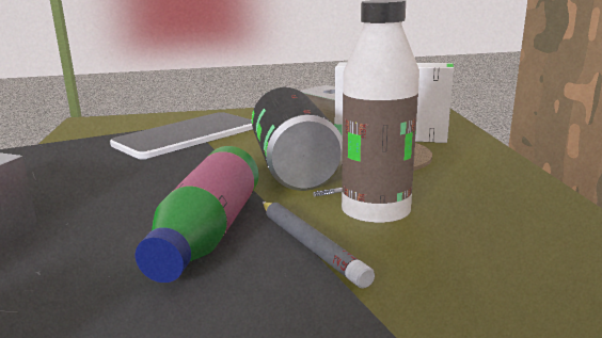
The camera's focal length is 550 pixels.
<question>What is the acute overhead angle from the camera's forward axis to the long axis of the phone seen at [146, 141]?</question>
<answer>~46 degrees</answer>
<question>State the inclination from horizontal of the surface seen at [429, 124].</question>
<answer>~90 degrees</answer>
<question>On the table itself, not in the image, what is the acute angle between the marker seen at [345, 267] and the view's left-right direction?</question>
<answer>~59 degrees</answer>
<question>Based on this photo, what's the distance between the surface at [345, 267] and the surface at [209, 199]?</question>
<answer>~9.6 centimetres</answer>
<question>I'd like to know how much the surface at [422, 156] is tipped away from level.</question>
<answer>~1 degree</answer>
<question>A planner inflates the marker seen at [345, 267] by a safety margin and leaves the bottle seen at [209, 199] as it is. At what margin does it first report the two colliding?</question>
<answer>~1.1 centimetres</answer>
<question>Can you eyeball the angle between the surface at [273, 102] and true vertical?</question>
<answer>~61 degrees</answer>
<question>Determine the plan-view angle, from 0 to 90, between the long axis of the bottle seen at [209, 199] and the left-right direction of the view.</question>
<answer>~80 degrees</answer>
